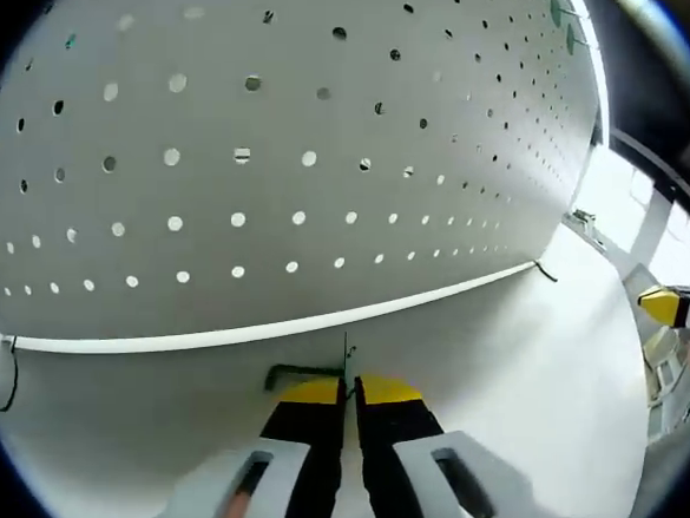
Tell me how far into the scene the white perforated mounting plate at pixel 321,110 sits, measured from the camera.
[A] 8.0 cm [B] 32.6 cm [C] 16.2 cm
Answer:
[A]
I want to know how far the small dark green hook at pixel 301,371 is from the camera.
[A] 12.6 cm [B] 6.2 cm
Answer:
[A]
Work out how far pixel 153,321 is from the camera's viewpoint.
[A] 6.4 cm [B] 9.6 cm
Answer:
[B]
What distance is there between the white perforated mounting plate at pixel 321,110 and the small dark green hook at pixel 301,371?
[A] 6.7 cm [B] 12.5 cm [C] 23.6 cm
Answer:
[B]
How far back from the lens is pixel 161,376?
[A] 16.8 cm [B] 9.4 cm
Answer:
[B]
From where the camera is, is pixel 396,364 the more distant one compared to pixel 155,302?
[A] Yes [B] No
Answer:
[A]
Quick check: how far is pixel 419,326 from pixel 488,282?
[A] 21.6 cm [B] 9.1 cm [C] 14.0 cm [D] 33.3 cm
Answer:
[C]
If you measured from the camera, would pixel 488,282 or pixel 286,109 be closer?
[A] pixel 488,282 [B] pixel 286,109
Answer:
[B]
